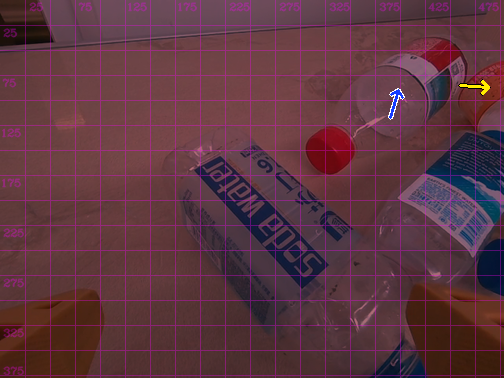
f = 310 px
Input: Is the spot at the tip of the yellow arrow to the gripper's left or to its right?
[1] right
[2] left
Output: [1]
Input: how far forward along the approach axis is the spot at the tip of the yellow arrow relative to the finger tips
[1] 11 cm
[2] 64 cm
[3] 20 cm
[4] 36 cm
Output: [3]
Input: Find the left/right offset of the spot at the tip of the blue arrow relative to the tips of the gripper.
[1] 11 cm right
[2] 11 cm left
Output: [1]
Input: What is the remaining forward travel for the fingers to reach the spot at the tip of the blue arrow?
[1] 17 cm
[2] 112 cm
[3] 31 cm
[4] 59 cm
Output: [1]
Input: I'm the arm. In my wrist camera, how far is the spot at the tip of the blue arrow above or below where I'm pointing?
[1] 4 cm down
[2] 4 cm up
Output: [2]
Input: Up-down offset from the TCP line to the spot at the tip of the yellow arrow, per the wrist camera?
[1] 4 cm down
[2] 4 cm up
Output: [2]
